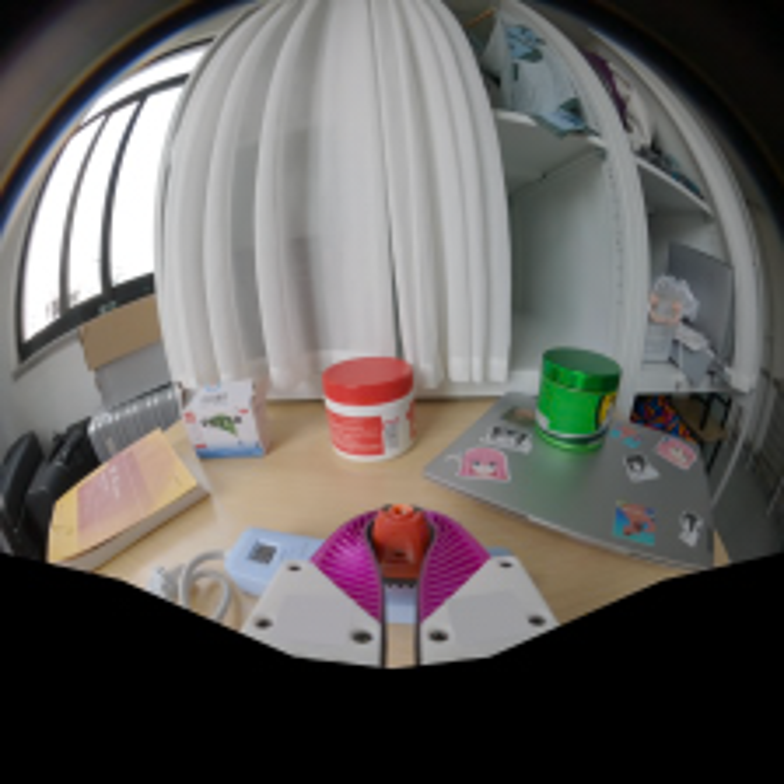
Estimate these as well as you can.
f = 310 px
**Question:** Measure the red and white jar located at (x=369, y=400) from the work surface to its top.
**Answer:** 8.7 centimetres

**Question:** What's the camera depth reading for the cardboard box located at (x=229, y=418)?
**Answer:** 30.9 centimetres

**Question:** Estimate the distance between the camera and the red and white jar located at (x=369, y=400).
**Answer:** 28.4 centimetres

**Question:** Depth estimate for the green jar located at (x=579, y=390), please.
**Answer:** 25.0 centimetres

